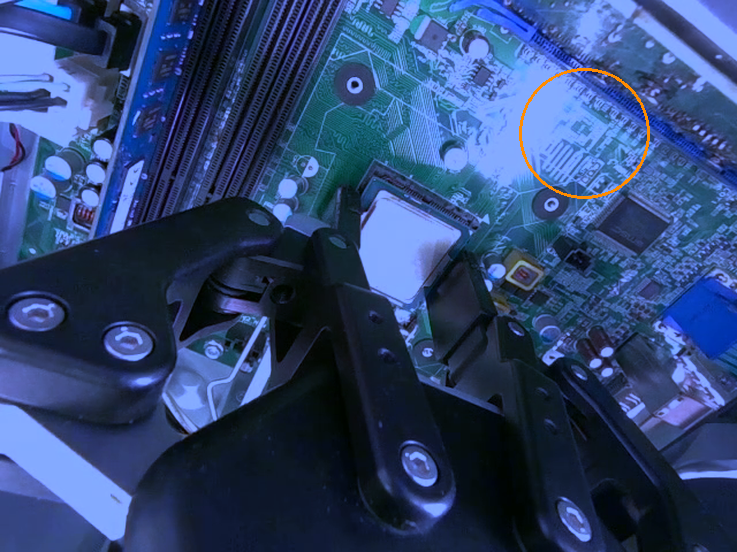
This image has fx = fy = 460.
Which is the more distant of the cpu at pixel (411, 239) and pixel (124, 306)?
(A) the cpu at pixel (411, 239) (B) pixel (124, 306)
A

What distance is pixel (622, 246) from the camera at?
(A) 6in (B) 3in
A

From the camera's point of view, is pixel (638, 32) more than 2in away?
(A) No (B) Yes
B

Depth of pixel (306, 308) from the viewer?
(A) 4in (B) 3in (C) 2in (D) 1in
A

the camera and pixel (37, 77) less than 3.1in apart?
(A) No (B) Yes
A

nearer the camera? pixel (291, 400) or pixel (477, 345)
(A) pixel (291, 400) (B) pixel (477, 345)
A

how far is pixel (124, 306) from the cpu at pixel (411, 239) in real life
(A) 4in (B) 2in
A

